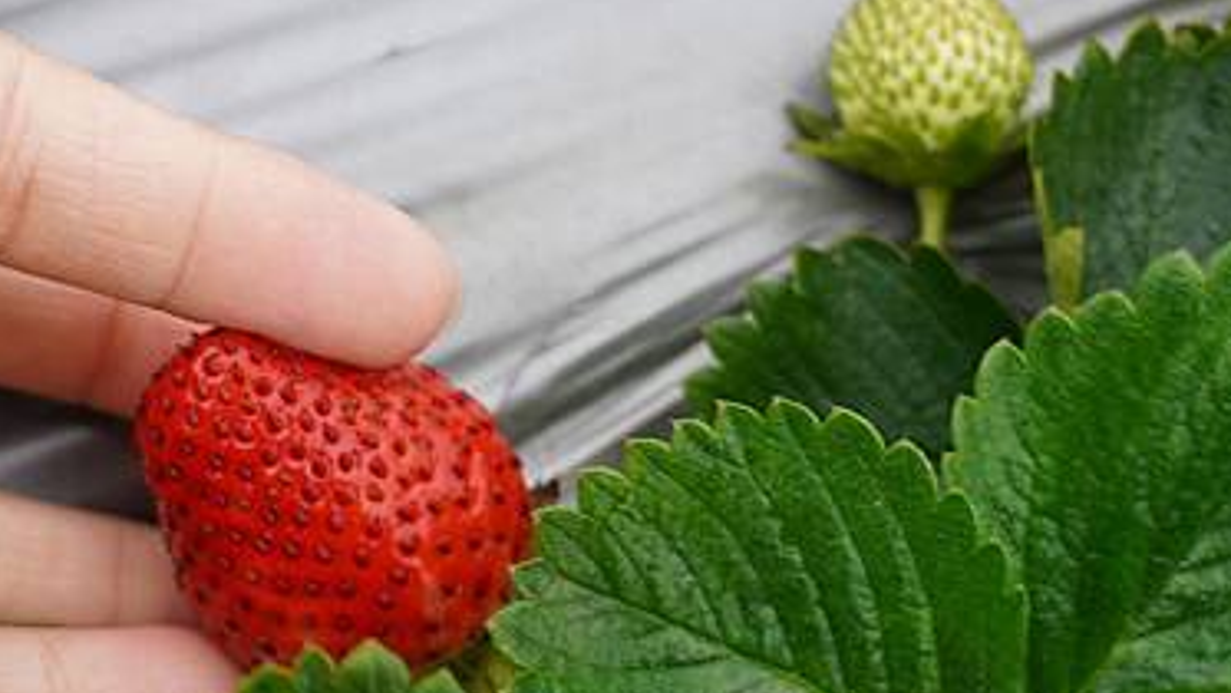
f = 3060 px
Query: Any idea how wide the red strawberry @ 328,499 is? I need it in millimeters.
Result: 27 mm
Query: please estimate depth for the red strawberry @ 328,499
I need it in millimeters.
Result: 257 mm
